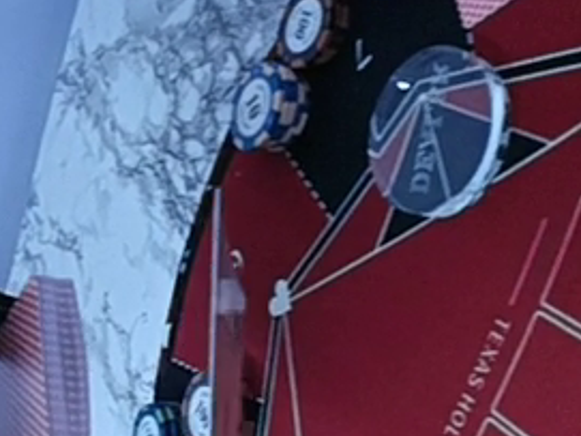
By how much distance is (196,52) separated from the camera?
1.430 ft

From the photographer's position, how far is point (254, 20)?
1.270 ft

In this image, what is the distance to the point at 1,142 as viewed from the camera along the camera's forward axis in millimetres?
695

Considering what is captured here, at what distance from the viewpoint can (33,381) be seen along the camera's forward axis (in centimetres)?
22.9

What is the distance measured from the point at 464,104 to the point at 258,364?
15.1 cm

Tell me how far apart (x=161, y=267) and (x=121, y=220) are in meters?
0.076

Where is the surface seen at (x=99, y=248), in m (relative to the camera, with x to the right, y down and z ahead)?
(-0.134, 0.022, 0.510)

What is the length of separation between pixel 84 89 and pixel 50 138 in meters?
0.082

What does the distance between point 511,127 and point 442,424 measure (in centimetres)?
10.0

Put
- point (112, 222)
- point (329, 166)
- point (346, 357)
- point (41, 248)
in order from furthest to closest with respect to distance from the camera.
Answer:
point (41, 248) > point (112, 222) > point (329, 166) > point (346, 357)

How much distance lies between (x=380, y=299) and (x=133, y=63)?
0.314 metres

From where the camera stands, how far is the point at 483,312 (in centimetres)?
23.4

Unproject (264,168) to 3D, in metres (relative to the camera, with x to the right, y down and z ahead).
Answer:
(-0.012, -0.023, 0.352)

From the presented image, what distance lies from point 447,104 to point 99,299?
0.319 metres

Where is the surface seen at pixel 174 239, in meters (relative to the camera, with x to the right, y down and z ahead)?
(-0.066, 0.012, 0.419)

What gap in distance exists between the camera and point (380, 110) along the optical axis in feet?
0.916

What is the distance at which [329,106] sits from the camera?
1.047ft

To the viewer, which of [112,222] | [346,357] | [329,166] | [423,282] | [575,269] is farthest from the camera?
[112,222]

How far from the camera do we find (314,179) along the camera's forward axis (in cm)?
32.0

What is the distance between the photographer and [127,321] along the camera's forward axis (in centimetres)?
45.3

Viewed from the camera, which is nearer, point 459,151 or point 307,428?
point 459,151

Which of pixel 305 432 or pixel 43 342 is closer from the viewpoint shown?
pixel 43 342

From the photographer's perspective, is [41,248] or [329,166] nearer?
[329,166]
